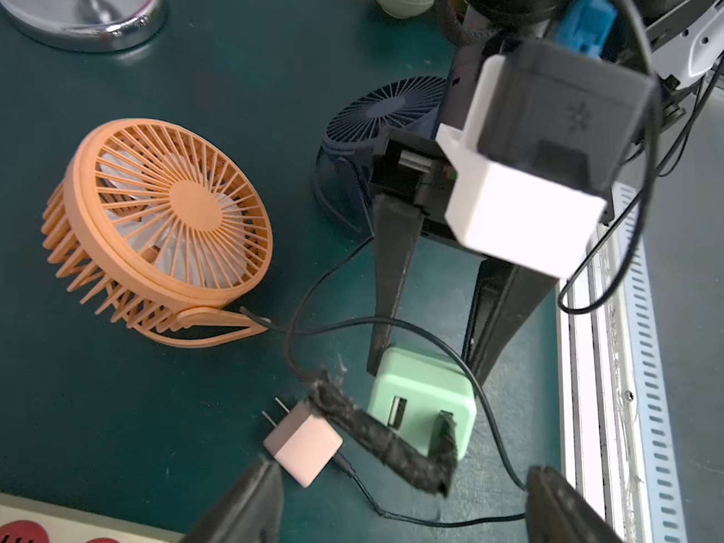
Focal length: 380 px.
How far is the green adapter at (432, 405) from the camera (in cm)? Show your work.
Physical span ≈ 4.0 cm
Endpoints: (372, 390), (475, 416)
Apparent span = √((475 - 372)² + (416 - 390)²) = 106 px
Depth = focal length · physical span / apparent span = 380 · 4.0 / 106 = 14.3 cm
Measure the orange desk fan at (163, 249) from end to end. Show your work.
Physical span ≈ 13.6 cm
Endpoints: (128, 327), (211, 144)
Apparent span = √((211 - 128)² + (327 - 144)²) = 201 px
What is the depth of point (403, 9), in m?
0.49
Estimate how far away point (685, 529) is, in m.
0.36
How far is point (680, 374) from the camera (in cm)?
43.1
